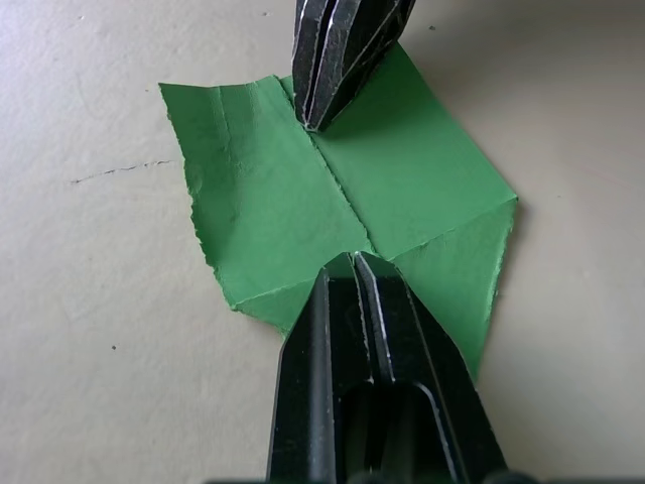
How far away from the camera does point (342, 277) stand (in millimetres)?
84

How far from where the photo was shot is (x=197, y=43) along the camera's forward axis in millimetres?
149

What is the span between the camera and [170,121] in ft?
0.404

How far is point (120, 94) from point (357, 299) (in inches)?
4.77

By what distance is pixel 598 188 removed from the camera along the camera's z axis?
11.3 centimetres

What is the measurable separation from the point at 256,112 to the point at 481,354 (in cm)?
9.9

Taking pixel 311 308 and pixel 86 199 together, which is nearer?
pixel 311 308

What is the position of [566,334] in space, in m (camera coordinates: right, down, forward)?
(0.061, 0.024, 0.098)

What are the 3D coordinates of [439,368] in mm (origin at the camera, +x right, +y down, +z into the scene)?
(18, 20, 62)

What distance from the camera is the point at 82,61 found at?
150 mm

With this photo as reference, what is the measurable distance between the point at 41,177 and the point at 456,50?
14.5 centimetres

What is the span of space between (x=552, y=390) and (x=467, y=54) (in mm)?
107

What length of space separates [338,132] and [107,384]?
96mm

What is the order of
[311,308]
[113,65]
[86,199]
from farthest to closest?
[113,65] → [86,199] → [311,308]

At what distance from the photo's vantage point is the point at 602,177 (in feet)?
0.374

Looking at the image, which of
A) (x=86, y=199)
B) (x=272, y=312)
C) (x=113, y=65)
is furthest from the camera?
(x=113, y=65)

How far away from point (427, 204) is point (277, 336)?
0.056m

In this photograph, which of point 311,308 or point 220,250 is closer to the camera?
point 311,308

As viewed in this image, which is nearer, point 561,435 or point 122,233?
point 561,435

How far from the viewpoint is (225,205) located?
0.115 m

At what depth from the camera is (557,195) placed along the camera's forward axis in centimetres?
11.3

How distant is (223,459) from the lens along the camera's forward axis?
0.091m

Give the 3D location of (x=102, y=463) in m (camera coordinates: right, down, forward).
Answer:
(-0.052, 0.053, 0.092)
